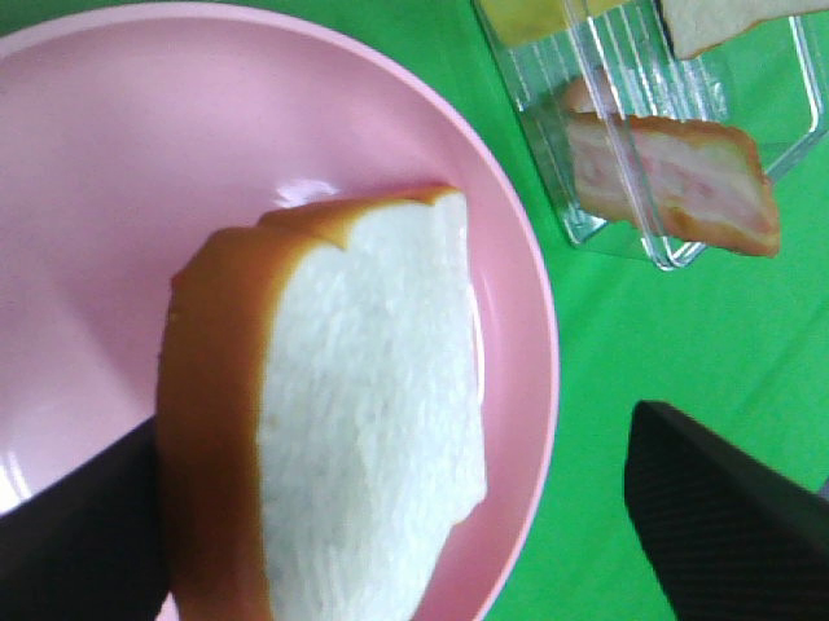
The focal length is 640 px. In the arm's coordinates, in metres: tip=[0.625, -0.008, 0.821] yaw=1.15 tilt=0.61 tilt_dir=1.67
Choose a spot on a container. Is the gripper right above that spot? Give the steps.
Container: pixel (758, 83)
Where the gripper would land: (258, 367)
Error right in the picture: about 0.245 m
Error up in the picture: about 0.117 m
Picture right, in the arm's axes = (cos(yaw), sin(yaw)) = (cos(1.15), sin(1.15)) = (0.408, 0.913)
Picture up, in the arm's axes = (-sin(yaw), cos(yaw)) = (-0.913, 0.408)
Move = error right * picture right + error up * picture up = 0.245 * (0.408, 0.913) + 0.117 * (-0.913, 0.408) = (-0.007, 0.271) m
Goal = tip + move = (0.625, -0.008) + (-0.007, 0.271) = (0.618, 0.263) m
Distance to move = sqrt((-0.007)^2 + 0.271^2) = 0.271 m
Lined up (within 0.02 m)? 0.271 >= 0.02, so no
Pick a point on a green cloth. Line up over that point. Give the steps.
Green cloth: pixel (720, 337)
Where the gripper would land: (258, 367)
Error right in the picture: about 0.249 m
Error up in the picture: about -0.009 m (measured in the arm's xy plane; from this camera angle, the point appears above the landing spot)
Picture right, in the arm's axes = (cos(yaw), sin(yaw)) = (cos(1.15), sin(1.15)) = (0.408, 0.913)
Picture up, in the arm's axes = (-sin(yaw), cos(yaw)) = (-0.913, 0.408)
Move = error right * picture right + error up * picture up = 0.249 * (0.408, 0.913) + (-0.009) * (-0.913, 0.408) = (0.110, 0.224) m
Goal = tip + move = (0.625, -0.008) + (0.110, 0.224) = (0.735, 0.216) m
Distance to move = sqrt(0.110^2 + 0.224^2) = 0.250 m
Already lined up (within 0.02 m)? 0.250 >= 0.02, so no
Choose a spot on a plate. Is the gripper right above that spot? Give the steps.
Plate: pixel (159, 123)
Where the gripper would land: (258, 367)
Error right in the picture: about -0.028 m
Error up in the picture: about 0.068 m
Picture right, in the arm's axes = (cos(yaw), sin(yaw)) = (cos(1.15), sin(1.15)) = (0.408, 0.913)
Picture up, in the arm's axes = (-sin(yaw), cos(yaw)) = (-0.913, 0.408)
Move = error right * picture right + error up * picture up = -0.028 * (0.408, 0.913) + 0.068 * (-0.913, 0.408) = (-0.074, 0.002) m
Goal = tip + move = (0.625, -0.008) + (-0.074, 0.002) = (0.551, -0.006) m
Distance to move = sqrt((-0.074)^2 + 0.002^2) = 0.074 m
Lined up (within 0.02 m)? 0.074 >= 0.02, so no
